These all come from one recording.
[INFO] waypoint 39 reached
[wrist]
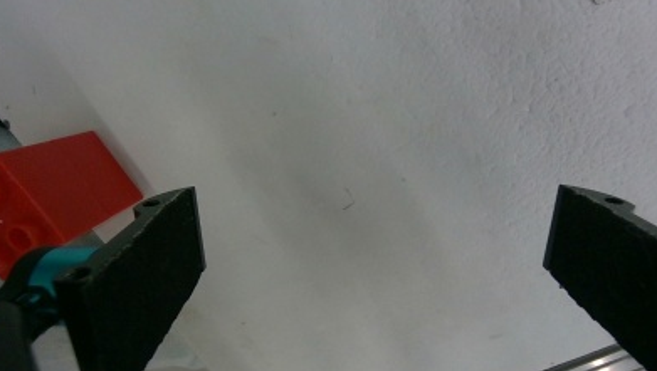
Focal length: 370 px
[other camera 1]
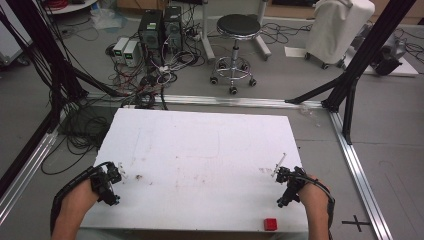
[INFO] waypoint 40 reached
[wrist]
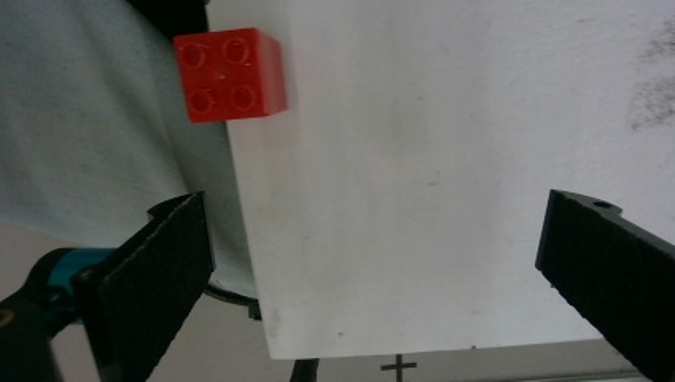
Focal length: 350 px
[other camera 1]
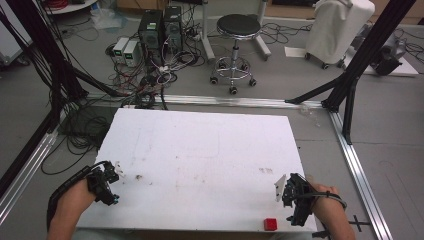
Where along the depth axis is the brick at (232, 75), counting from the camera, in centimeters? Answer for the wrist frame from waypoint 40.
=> 12.5
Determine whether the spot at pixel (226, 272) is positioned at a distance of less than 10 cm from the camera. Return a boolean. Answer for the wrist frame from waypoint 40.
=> False
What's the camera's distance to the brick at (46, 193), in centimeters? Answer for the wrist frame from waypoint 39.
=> 10.9
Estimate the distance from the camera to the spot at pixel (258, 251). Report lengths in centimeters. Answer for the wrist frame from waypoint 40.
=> 18.2
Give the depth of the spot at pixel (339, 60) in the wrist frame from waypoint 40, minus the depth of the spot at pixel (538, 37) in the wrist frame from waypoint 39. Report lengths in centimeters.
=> 4.7
